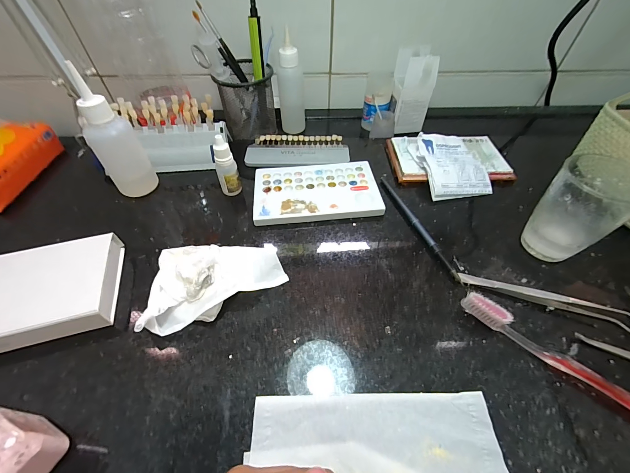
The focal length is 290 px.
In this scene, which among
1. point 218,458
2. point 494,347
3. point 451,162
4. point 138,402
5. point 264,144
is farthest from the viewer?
point 264,144

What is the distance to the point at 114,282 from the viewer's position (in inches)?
11.09

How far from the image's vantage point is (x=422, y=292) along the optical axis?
27.8cm

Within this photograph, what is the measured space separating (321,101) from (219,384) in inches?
19.54

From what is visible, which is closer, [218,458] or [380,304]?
[218,458]

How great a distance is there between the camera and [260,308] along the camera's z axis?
268 millimetres

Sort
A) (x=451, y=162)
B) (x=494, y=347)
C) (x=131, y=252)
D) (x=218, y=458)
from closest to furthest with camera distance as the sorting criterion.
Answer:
(x=218, y=458) → (x=494, y=347) → (x=131, y=252) → (x=451, y=162)

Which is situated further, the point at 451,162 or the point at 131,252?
the point at 451,162

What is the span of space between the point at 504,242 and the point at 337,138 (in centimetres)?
26.4

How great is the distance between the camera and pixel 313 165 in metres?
0.391

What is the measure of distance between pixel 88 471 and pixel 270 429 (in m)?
0.122

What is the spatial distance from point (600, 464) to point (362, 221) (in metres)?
0.263

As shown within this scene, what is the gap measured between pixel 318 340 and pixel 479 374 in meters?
0.132

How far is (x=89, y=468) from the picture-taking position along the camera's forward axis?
0.193 metres

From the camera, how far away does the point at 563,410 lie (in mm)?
213

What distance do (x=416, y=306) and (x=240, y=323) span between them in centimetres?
16.4

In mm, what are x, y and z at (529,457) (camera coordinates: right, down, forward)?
(146, 151, 195)

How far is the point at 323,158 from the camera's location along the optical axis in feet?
1.331

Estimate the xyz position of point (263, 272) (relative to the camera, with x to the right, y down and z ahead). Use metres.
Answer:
(-0.047, 0.033, 0.262)

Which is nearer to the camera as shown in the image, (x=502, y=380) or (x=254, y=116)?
(x=502, y=380)

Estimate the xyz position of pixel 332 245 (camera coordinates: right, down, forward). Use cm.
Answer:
(1.9, 1.0, 31.4)

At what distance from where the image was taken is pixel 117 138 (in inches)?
12.50

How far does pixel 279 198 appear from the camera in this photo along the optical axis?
346 millimetres
